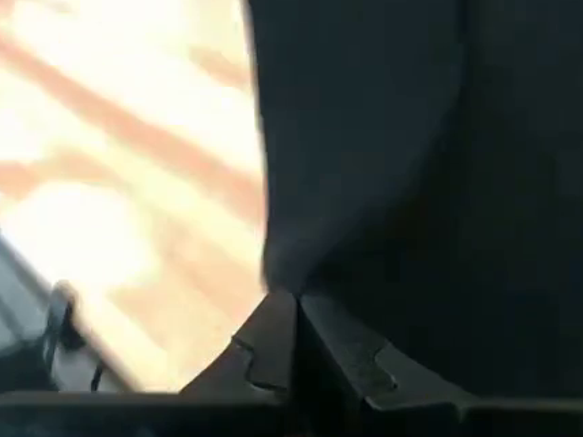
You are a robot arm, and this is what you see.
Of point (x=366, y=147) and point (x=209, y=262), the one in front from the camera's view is point (x=366, y=147).
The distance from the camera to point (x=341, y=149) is 7.5 inches.
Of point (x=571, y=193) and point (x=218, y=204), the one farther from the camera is point (x=218, y=204).
